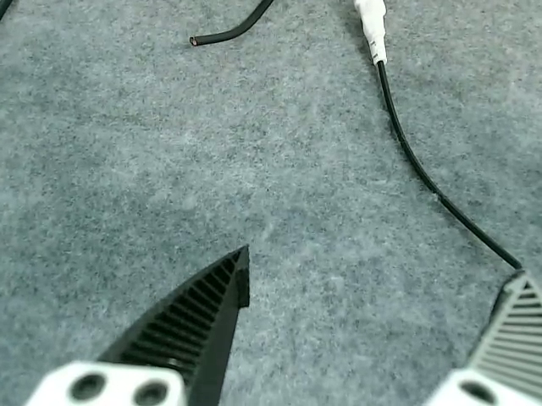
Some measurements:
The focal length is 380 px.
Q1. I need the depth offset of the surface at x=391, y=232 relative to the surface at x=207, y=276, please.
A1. about 73 millimetres

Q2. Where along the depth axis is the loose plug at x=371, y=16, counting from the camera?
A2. about 211 millimetres

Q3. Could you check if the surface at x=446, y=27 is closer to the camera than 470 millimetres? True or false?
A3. true

